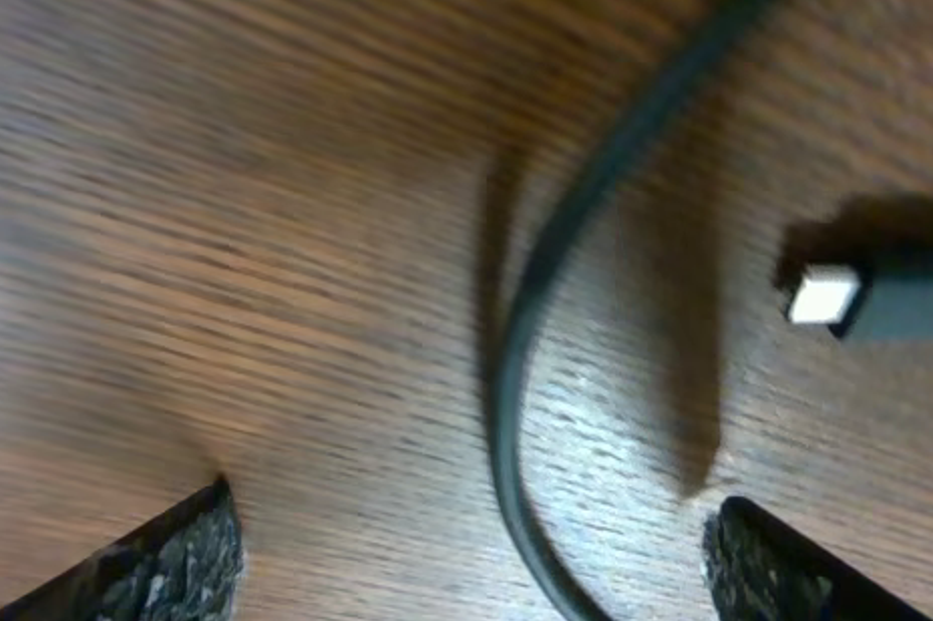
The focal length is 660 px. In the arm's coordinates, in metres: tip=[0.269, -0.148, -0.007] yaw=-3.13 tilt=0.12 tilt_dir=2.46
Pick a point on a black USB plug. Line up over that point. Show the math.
Black USB plug: at (925, 294)
Where the gripper would land: (478, 495)
Offset right in the picture: about 0.053 m
Offset up in the picture: about 0.038 m
Picture right, in the arm's axes = (cos(yaw), sin(yaw)) = (cos(-3.13), sin(-3.13)) = (-1.000, -0.012)
Picture up, in the arm's axes = (-sin(yaw), cos(yaw)) = (0.012, -1.000)
Move = offset right * picture right + offset up * picture up = 0.053 * (-1.000, -0.012) + 0.038 * (0.012, -1.000) = (-0.053, -0.039) m
Goal = tip + move = (0.269, -0.148) + (-0.053, -0.039) = (0.216, -0.187) m
Length of the move = sqrt((-0.053)^2 + (-0.039)^2) = 0.066 m
Lined up before the move (within 0.02 m)? 0.066 >= 0.02, so no
